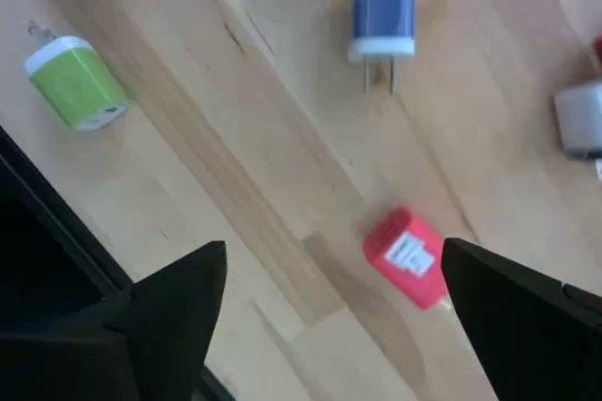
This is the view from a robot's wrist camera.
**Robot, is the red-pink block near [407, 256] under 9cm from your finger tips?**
Yes.

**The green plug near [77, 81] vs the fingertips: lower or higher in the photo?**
The green plug near [77, 81] is higher in the photo.

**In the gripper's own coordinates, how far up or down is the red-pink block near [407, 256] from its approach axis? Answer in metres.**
Move the gripper 0.031m down.

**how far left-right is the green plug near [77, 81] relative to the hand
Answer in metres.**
Looks like 0.116m left.

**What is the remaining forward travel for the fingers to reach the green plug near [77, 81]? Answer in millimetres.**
76mm or so.

